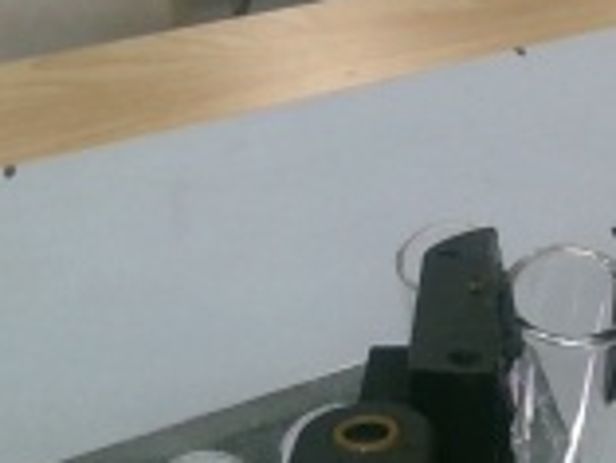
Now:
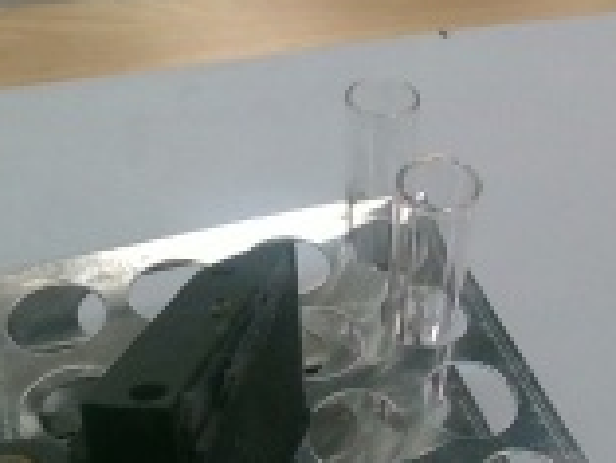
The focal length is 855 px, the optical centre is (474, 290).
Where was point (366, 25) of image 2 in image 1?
[431, 42]
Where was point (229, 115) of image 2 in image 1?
[281, 173]
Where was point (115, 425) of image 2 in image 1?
on the gripper
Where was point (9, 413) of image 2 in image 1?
out of view
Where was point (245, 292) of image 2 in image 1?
on the gripper
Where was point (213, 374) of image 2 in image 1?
on the gripper
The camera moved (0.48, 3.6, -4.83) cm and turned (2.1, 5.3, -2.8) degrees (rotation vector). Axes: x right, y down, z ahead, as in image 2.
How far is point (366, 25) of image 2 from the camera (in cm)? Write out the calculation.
In image 1: (431, 42)
Lens distortion: small
Corrected for the turn = (431, 42) rotated by (-2.1, -5.3, 2.8) degrees = (363, 70)
Parallax in y = 70 - 25 = 45 px
Pixels from centre = 70 - 290 = -220 px
Depth = (focal length * move down - pixels from centre * move ahead) / parallax = (855 * 3.6 - (-220) * (-4.83)) / 45 = (3078 - 1062.6) / 45 = 2015.4 / 45 = 44.8 cm
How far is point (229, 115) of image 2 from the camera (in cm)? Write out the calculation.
In image 1: (281, 173)
Lens distortion: small
Corrected for the turn = (281, 173) rotated by (-2.1, -5.3, 2.8) degrees = (202, 191)
Parallax in y = 191 - 115 = 76 px
Pixels from centre = 191 - 290 = -99 px
Depth = (focal length * move down - pixels from centre * move ahead) / parallax = (855 * 3.6 - (-99) * (-4.83)) / 76 = (3078 - 478.17) / 76 = 2599.83 / 76 = 34.2 cm
